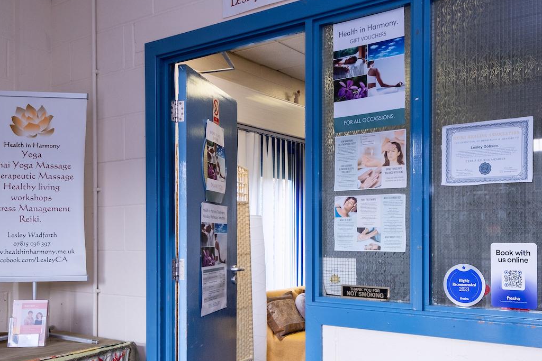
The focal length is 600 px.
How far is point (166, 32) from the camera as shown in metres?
2.89

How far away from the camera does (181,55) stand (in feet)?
9.44

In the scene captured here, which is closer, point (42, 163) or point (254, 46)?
point (42, 163)

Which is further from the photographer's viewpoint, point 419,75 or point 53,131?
point 53,131

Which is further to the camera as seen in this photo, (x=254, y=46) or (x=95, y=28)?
(x=254, y=46)

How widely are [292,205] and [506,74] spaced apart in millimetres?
3680

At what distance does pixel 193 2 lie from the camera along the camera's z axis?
109 inches

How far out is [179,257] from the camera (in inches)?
115

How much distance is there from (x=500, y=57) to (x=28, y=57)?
2.52m

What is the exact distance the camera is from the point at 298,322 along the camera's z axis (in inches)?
182

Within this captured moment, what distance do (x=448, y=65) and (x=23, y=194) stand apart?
2022 millimetres

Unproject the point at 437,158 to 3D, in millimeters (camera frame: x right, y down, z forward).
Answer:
(579, -75, 2034)

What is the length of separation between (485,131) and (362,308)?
2.50 ft

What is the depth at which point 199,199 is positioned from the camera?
310cm

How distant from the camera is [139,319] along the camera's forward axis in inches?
116

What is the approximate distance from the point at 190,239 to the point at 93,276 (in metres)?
0.58

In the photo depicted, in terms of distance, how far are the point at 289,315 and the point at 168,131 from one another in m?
2.22

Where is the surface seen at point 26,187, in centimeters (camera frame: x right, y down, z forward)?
(-115, 4, 290)

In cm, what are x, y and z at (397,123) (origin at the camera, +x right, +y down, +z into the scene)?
(46, -20, 213)

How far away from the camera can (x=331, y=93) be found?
232 centimetres

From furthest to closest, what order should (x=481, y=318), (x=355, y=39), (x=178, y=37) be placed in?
(x=178, y=37), (x=355, y=39), (x=481, y=318)

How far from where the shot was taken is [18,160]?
2910mm

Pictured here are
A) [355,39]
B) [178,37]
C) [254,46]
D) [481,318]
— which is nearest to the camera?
[481,318]
